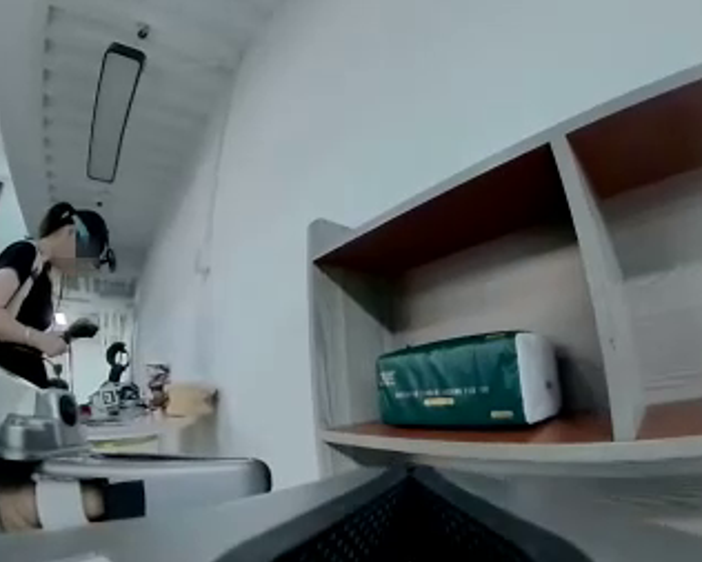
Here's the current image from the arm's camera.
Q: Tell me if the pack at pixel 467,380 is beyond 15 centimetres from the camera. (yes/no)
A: yes
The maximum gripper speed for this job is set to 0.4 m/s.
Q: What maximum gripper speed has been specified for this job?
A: 0.4 m/s
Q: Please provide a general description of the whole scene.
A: The photo shows an indoor room with pale walls, where a shelf unit with reddish-brown surfaces holds a wrapped package. On the left, a person in dark clothing wearing headgear stands near a table with various items in the background. Part of a grey and black device is visible at the bottom of the view.
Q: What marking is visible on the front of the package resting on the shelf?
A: The front of the package bears lines of small, light-coloured printed text.
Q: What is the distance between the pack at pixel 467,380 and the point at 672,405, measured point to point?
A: ~17.8 centimetres
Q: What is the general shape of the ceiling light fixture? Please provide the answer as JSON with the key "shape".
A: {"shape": "elongated rectangle"}
